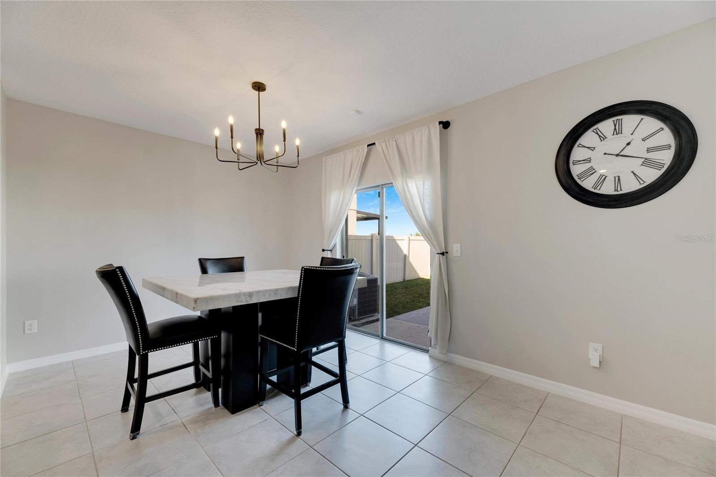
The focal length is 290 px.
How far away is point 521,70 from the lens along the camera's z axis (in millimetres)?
2289

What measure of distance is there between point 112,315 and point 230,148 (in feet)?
8.36

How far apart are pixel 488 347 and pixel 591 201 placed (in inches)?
58.1

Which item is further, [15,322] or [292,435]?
[15,322]

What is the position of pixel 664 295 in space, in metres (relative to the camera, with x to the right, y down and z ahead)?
(1.99, 0.37, 1.89)

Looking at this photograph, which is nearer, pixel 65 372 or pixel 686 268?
pixel 686 268

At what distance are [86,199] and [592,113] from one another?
472 cm

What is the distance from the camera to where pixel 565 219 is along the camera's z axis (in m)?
2.26

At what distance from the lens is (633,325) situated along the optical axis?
1.99 metres

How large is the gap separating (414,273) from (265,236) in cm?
249

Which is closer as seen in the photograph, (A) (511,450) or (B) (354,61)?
(A) (511,450)

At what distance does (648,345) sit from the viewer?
6.37 feet

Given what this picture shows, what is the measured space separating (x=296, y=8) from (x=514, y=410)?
2.94m

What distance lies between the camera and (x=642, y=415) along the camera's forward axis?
194 centimetres

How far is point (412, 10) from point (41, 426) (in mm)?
3441

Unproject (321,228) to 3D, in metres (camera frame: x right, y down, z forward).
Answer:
(-0.54, -0.14, 4.36)

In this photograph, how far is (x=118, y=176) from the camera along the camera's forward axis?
3.28 m

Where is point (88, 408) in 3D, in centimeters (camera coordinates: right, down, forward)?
(-190, 120, 205)

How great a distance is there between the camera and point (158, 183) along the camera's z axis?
11.7ft

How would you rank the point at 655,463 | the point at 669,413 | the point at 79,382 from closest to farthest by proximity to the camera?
the point at 655,463
the point at 669,413
the point at 79,382

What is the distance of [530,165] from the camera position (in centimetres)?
242

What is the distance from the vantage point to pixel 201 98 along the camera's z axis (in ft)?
8.83

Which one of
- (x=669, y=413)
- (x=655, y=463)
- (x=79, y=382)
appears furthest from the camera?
(x=79, y=382)
